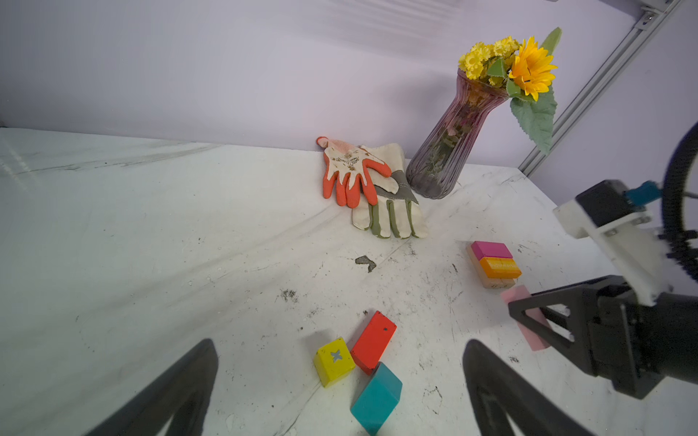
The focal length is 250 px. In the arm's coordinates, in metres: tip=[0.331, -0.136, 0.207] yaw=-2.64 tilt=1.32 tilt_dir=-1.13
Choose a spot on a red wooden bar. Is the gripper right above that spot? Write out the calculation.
Red wooden bar: at (374, 339)
Where the gripper would land: below the image
Offset right in the image ≈ 0.078 m
Offset up in the image ≈ 0.085 m
Image right, in the arm's axes = (cos(yaw), sin(yaw)) = (cos(-2.64), sin(-2.64)) = (-0.877, -0.481)
Image up, in the arm's axes = (-sin(yaw), cos(yaw)) = (0.481, -0.877)
Move = offset right × image right + offset up × image up = 0.078 × (-0.877, -0.481) + 0.085 × (0.481, -0.877) = (-0.028, -0.112) m
Goal = tip + move = (0.331, -0.136) + (-0.028, -0.112) = (0.303, -0.248) m
Distance to move = √((-0.028)² + (-0.112)²) = 0.115 m
Lined up (within 0.02 m)? 0.115 ≥ 0.02, so no
